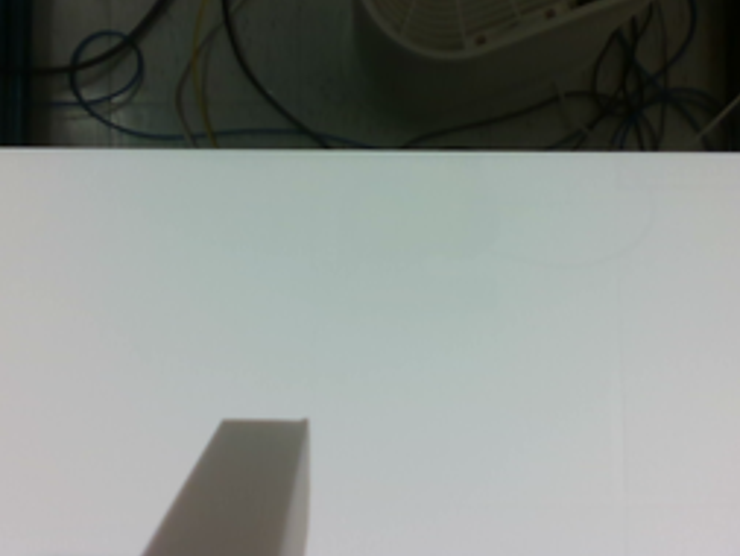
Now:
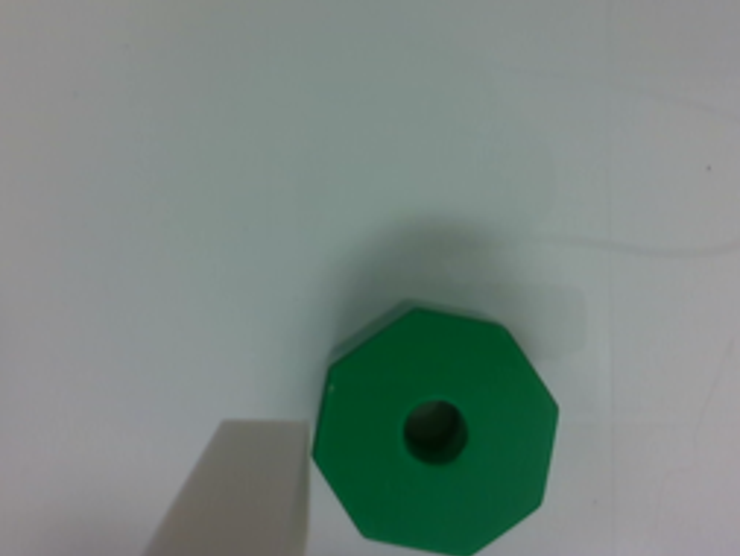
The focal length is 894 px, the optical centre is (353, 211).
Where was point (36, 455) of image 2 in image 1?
out of view
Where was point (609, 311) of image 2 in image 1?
out of view
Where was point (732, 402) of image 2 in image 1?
out of view
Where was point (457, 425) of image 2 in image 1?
out of view
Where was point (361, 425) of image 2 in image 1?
out of view
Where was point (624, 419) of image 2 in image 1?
out of view
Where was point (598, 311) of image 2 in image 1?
out of view
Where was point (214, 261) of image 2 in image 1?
out of view
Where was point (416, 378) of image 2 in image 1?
out of view
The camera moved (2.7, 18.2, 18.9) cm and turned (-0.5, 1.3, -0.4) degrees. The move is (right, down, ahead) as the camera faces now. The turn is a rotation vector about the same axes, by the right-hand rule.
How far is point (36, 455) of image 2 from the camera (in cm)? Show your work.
In image 1: out of view, so can't triangulate
Estimated depth ≈ 25.3 cm
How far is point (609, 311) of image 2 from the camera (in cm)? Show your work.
In image 1: out of view, so can't triangulate
Estimated depth ≈ 25.6 cm
